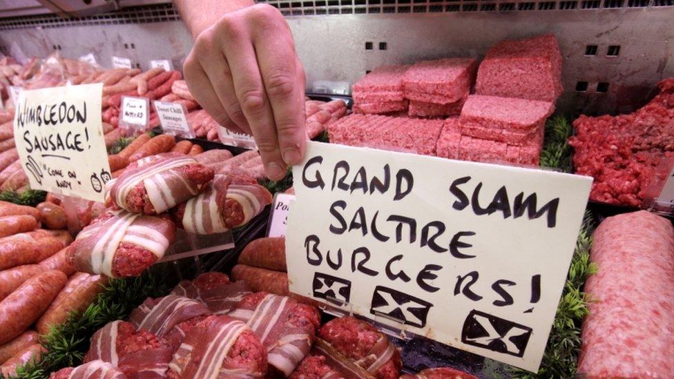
- viewer distance to the surface at (490, 9) (millimetres): 634
- the bacon-wrapped burger at (121, 244) depth from viewpoint (millimetres): 382
- the surface at (602, 21) camera depth (millimetres): 578
